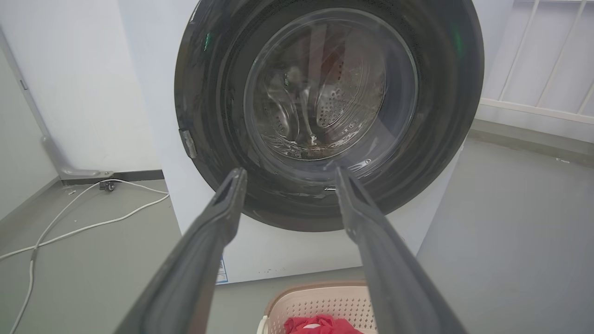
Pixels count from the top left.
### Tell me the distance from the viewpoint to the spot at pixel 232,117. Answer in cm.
36.5 centimetres

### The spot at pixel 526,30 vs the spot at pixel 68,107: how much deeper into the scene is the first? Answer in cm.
28.2 centimetres

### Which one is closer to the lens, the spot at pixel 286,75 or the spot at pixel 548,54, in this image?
the spot at pixel 286,75

